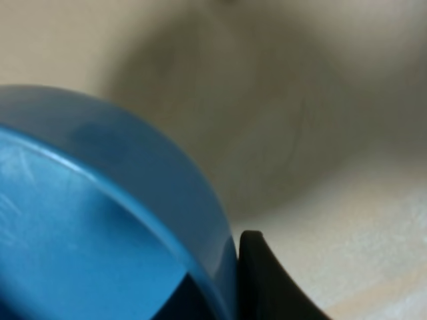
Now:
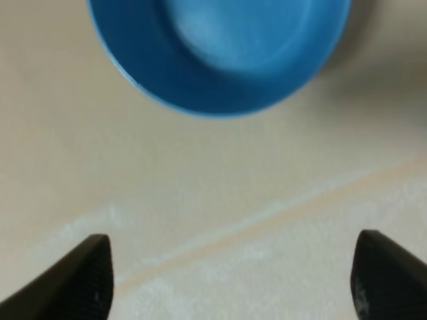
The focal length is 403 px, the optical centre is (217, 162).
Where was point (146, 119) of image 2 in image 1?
hidden
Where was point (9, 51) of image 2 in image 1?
out of view
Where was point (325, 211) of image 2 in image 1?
out of view
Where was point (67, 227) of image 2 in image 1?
out of view
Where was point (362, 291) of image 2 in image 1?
on the gripper
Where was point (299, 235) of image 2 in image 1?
out of view
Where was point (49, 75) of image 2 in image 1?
out of view
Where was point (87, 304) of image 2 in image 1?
on the gripper
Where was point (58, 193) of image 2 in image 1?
out of view
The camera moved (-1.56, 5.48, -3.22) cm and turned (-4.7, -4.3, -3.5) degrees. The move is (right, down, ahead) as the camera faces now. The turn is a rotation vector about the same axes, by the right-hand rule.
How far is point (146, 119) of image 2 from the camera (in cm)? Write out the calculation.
Match in image 1: hidden, so can't triangulate
Depth by eye ≈ 24.5 cm
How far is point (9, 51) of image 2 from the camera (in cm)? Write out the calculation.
Match in image 1: out of view, so can't triangulate
Depth by eye ≈ 24.5 cm
